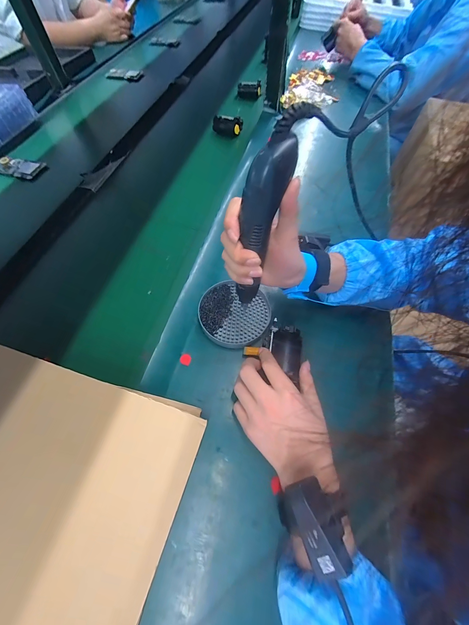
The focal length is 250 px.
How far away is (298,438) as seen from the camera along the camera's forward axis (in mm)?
279

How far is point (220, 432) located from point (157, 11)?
80.06 inches

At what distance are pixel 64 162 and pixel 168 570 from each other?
112.8 centimetres

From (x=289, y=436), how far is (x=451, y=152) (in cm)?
86.9

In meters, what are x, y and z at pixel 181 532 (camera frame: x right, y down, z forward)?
(-0.061, 0.253, 0.290)

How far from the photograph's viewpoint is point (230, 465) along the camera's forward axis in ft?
1.051

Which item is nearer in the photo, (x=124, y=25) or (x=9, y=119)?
(x=9, y=119)

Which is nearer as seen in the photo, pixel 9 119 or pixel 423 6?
pixel 9 119

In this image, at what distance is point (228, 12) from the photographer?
64.93 inches

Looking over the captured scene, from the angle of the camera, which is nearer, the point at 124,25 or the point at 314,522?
the point at 314,522

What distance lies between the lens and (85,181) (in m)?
0.588

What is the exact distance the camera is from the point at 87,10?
3.900 feet

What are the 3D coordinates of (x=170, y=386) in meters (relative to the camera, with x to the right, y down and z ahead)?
(-0.092, 0.106, 0.362)

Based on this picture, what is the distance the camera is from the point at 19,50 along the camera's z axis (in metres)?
0.981

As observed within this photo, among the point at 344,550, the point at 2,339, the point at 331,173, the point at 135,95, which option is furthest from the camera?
the point at 135,95

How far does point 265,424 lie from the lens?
0.293 meters

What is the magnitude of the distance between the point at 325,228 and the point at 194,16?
1.984 m

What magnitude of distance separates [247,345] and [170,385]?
128 millimetres

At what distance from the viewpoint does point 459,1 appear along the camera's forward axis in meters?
0.636

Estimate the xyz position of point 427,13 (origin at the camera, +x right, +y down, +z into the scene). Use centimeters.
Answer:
(59.7, -92.6, 78.0)

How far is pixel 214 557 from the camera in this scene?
0.920ft

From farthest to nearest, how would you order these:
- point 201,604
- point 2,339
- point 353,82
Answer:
1. point 353,82
2. point 2,339
3. point 201,604

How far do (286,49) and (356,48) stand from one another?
0.570m
